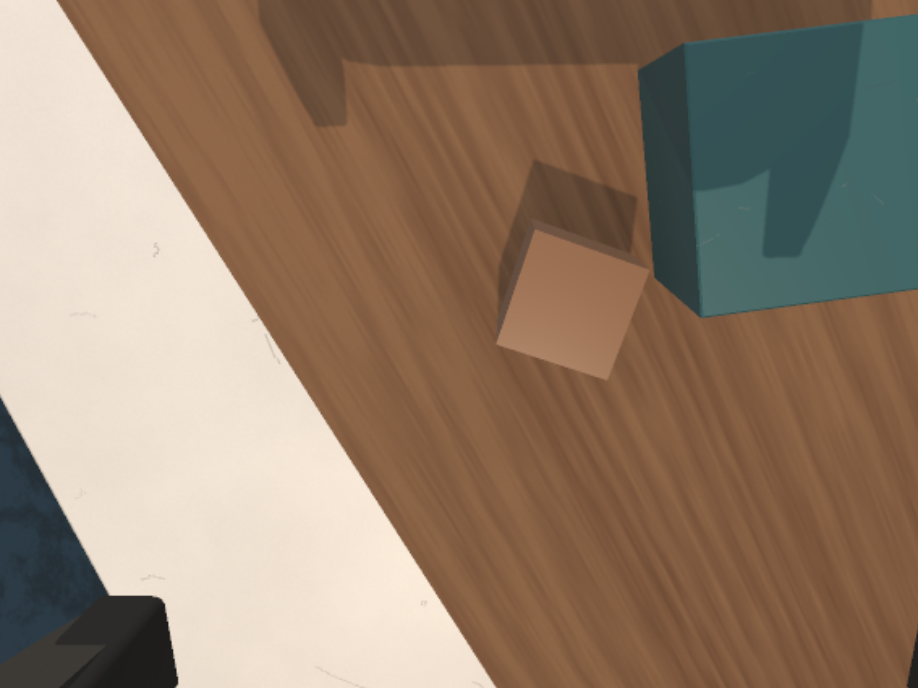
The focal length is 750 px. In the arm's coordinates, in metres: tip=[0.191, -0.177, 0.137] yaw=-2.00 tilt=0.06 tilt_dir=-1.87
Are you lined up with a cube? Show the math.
Cube: pixel (802, 162)
Spot straight below the gripper: (523, 356)
Error right in the image ≈ 0.061 m
Error up in the image ≈ 0.061 m
Image right, in the arm's axes = (cos(yaw), sin(yaw)) = (cos(-2.00), sin(-2.00)) = (-0.416, -0.909)
Image up, in the arm's axes = (-sin(yaw), cos(yaw)) = (0.909, -0.416)
Move = error right · image right + error up · image up = 0.061 · (-0.416, -0.909) + 0.061 · (0.909, -0.416) = (0.030, -0.081) m
Goal = tip + move = (0.191, -0.177) + (0.030, -0.081) = (0.221, -0.258) m
Distance to move = √(0.030² + (-0.081)²) = 0.086 m
Lined up (within 0.02 m)? 0.086 ≥ 0.02, so no
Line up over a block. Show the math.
Block: pixel (570, 300)
Spot straight below the gripper: (523, 356)
Error right in the image ≈ 0.012 m
Error up in the image ≈ 0.024 m
Image right, in the arm's axes = (cos(yaw), sin(yaw)) = (cos(-2.00), sin(-2.00)) = (-0.416, -0.909)
Image up, in the arm's axes = (-sin(yaw), cos(yaw)) = (0.909, -0.416)
Move = error right · image right + error up · image up = 0.012 · (-0.416, -0.909) + 0.024 · (0.909, -0.416) = (0.017, -0.021) m
Goal = tip + move = (0.191, -0.177) + (0.017, -0.021) = (0.208, -0.198) m
Distance to move = √(0.017² + (-0.021)²) = 0.027 m
Lined up before the move (within 0.02 m)? 0.027 ≥ 0.02, so no
